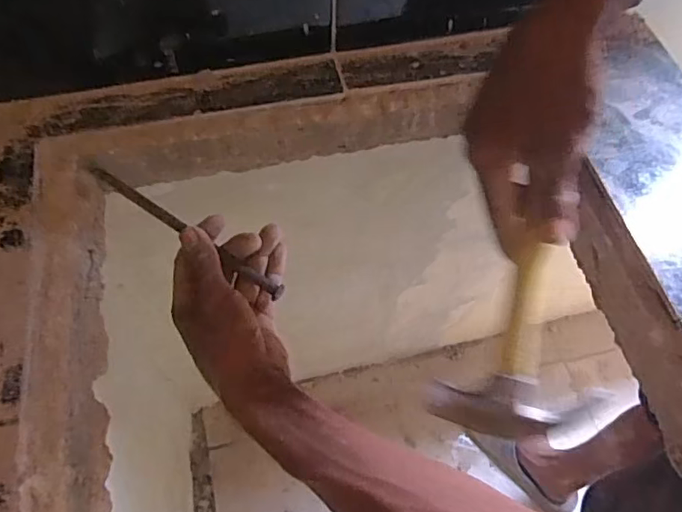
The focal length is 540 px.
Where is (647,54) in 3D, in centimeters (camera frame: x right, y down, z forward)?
(27.5, -18.1, 48.8)

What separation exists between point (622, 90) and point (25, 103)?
19.50 inches

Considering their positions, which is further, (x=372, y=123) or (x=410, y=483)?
(x=372, y=123)

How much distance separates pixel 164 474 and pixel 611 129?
39.83 inches

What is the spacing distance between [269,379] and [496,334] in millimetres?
1020

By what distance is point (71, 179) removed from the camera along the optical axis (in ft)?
1.42

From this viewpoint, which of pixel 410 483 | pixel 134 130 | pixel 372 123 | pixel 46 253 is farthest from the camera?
pixel 372 123

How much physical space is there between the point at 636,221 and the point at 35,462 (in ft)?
1.39

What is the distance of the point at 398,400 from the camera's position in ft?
4.04

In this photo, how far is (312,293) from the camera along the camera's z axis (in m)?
0.89

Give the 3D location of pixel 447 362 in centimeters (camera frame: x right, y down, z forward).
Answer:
(24.5, 24.5, 125.3)

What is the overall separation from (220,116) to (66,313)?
19.1 cm

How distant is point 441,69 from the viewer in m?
0.47

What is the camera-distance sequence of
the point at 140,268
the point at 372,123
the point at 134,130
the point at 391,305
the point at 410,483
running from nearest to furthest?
the point at 410,483, the point at 134,130, the point at 372,123, the point at 140,268, the point at 391,305

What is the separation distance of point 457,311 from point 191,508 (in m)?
0.67

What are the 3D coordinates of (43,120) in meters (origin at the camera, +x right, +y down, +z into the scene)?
(-0.236, -0.107, 0.432)

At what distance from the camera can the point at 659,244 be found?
0.39 m

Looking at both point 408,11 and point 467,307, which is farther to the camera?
point 467,307

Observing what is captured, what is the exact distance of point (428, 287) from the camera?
0.97 m

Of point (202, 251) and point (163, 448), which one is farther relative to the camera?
point (163, 448)

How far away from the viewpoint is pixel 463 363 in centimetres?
125.0

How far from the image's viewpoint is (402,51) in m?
0.48

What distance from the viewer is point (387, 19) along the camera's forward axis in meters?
0.75
